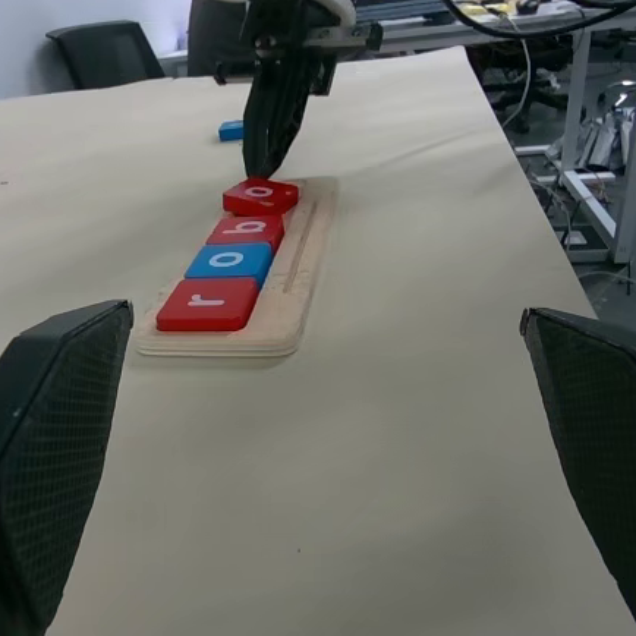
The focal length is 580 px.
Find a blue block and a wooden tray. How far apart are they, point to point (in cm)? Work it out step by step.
Blue block: at (245, 258), depth ≈ 22.9 cm
Wooden tray: at (271, 334), depth ≈ 18.8 cm
Offset in the image plane ≈ 2.9 cm
Depth offset = 22.9 − 18.8 = 4.1 cm
Total distance = √(offset in the image plane² + depth offset²) = √(2.9² + 4.1²) = 5.0 cm
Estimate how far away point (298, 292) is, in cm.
21.0
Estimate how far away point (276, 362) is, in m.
0.185
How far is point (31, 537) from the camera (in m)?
0.062
